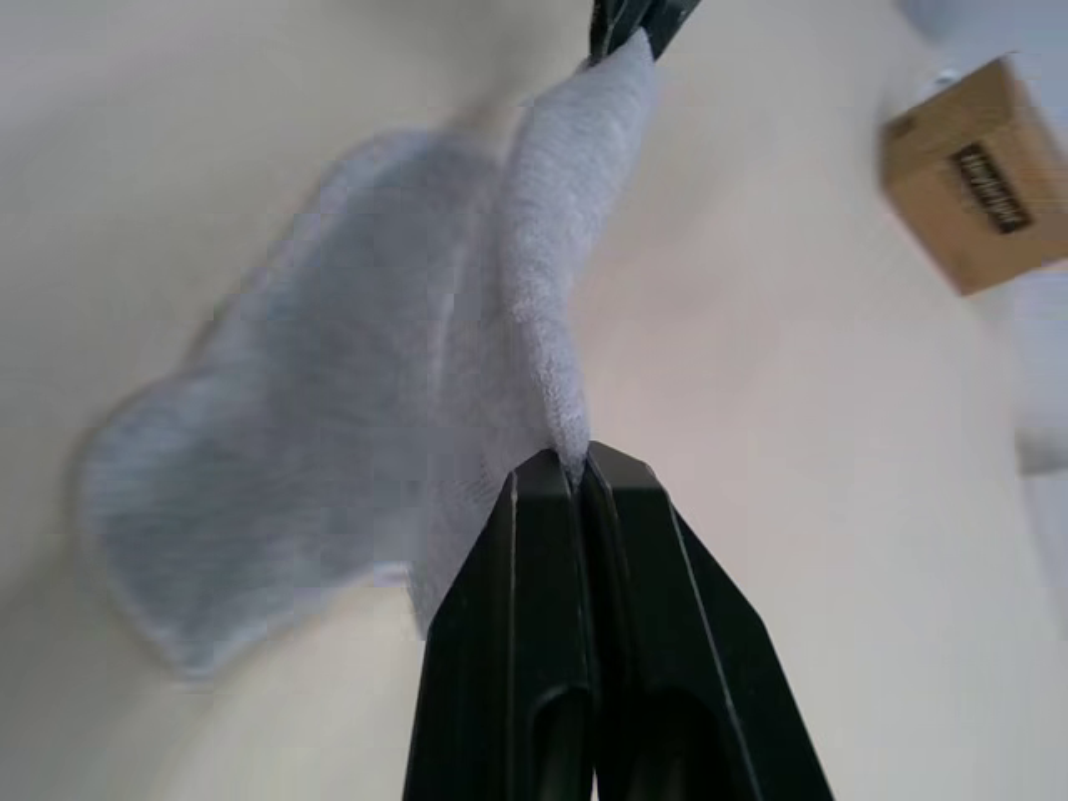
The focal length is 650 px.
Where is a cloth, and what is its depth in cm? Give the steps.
Position in the image: (342, 429)
Edges: (162, 650), (652, 103)
Apparent span = √((652 − 162)² + (650 − 103)²) = 734 px
Real span ≈ 17.6 cm
Depth = focal length × real span ÷ apparent span = 650 × 17.6 ÷ 734 = 15.6 cm
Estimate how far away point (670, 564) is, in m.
0.066
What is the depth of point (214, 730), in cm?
12.8
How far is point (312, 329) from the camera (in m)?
0.170
